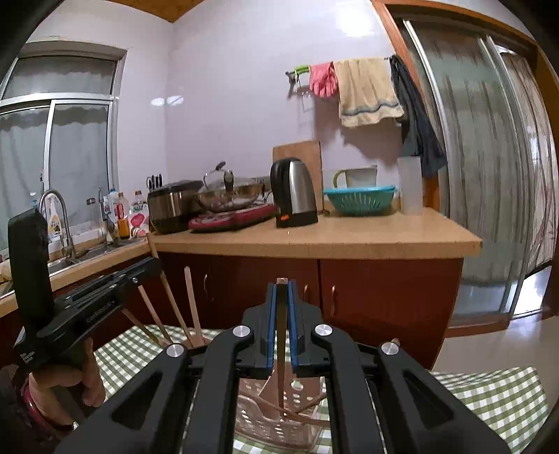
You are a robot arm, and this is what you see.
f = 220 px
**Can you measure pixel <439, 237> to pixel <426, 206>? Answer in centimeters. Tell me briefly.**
The distance from pixel <439, 237> to pixel <426, 206> is 52.0 cm.

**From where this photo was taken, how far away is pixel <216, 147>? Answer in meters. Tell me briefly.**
The camera is separated from pixel <216, 147> by 1.227 m.

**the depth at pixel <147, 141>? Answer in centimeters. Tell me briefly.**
Seen from the camera, pixel <147, 141> lies at a depth of 127.7 cm.

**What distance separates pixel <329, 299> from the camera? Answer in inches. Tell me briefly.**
Measured from the camera, pixel <329, 299> is 20.9 in away.

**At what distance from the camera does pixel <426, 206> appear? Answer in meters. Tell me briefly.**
The range from the camera to pixel <426, 206> is 0.804 m.

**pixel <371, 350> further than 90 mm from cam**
No.

